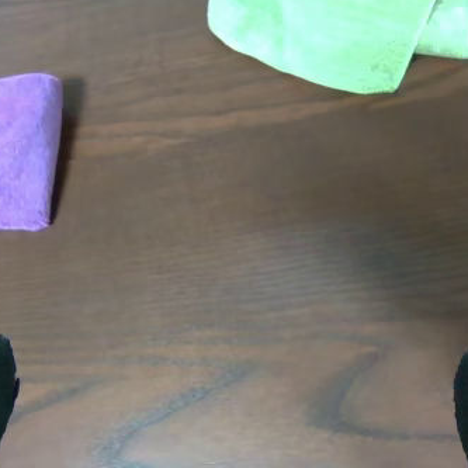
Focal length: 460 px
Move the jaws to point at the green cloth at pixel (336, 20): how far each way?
right 80 millimeters and up 61 millimeters
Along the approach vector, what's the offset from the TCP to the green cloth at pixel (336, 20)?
320 millimeters
